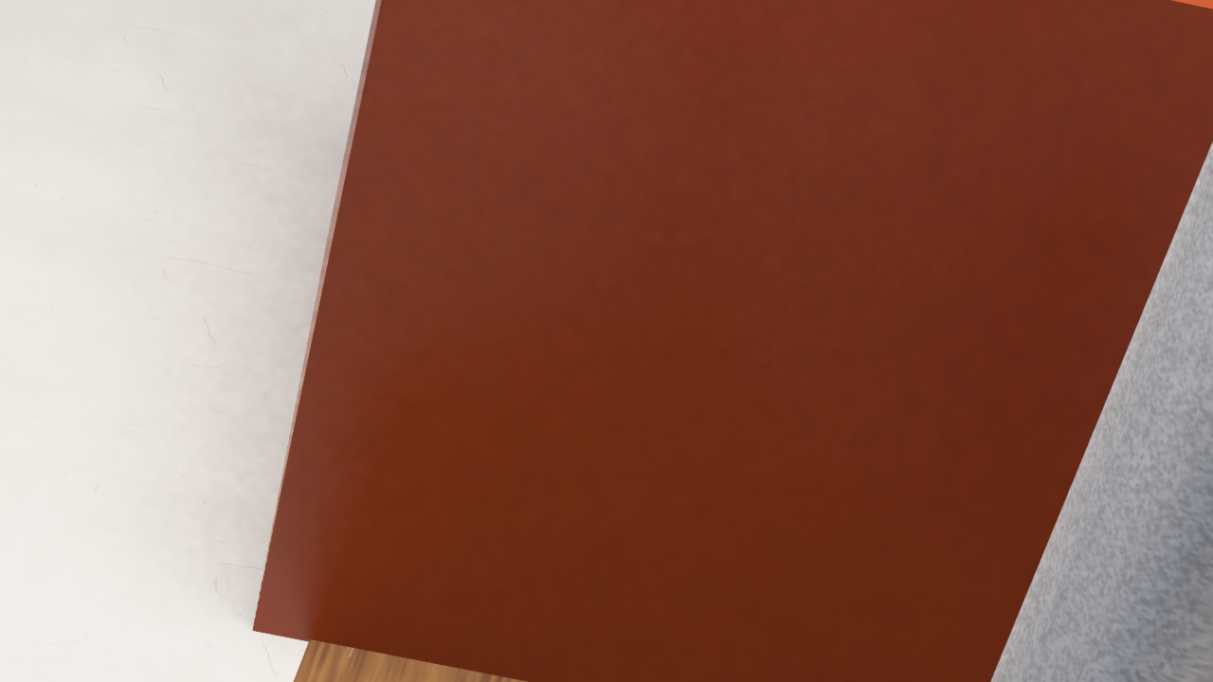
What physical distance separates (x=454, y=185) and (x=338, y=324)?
4.8 centimetres

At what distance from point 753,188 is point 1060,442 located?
0.105 metres

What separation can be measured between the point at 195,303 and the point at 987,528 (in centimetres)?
29.3

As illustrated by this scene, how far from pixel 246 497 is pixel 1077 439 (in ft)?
0.779

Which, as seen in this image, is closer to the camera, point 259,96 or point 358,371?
point 358,371

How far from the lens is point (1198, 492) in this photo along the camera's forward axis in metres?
0.552

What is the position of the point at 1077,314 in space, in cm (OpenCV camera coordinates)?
(11.8, -0.7, 95.5)

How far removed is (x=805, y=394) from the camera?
96.6 cm

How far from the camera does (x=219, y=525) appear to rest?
1.043 meters

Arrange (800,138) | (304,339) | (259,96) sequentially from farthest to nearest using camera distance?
1. (259,96)
2. (304,339)
3. (800,138)

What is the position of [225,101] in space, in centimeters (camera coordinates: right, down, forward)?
(-13.0, -8.2, 130.8)

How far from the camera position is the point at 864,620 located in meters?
0.993

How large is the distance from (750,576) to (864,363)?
0.221 feet

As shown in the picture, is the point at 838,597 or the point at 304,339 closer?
the point at 838,597

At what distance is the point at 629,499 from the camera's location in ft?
3.212

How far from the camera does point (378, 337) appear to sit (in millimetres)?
960

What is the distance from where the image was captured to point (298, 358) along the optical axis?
1.144 meters

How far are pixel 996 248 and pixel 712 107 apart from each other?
80mm

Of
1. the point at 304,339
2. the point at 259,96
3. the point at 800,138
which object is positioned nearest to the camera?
the point at 800,138

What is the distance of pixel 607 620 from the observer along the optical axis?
0.994 m

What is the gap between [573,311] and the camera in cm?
95.6

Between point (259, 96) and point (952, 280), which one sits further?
point (259, 96)

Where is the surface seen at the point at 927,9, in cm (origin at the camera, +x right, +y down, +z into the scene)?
(7.7, -8.0, 92.1)
